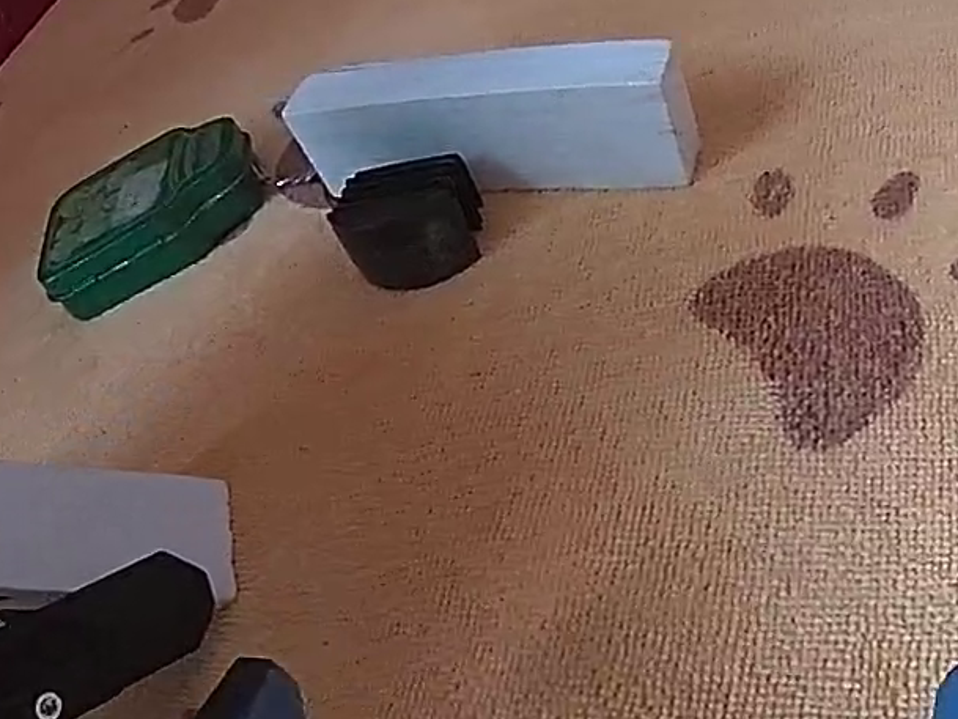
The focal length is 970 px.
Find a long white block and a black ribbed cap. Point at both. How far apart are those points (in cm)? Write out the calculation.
Long white block: at (494, 120), depth ≈ 19.4 cm
Black ribbed cap: at (408, 230), depth ≈ 19.1 cm
Difference in the image plane ≈ 2.9 cm
Depth difference = 19.4 - 19.1 = 0.3 cm
Straight-line distance = sqrt(difference in the image plane^2 + depth difference^2) = sqrt(2.9^2 + 0.3^2) = 2.9 cm
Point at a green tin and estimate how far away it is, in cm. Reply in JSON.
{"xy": [140, 222], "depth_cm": 22.1}
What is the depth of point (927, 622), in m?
0.135
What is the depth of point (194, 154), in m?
0.231
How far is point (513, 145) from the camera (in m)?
0.200
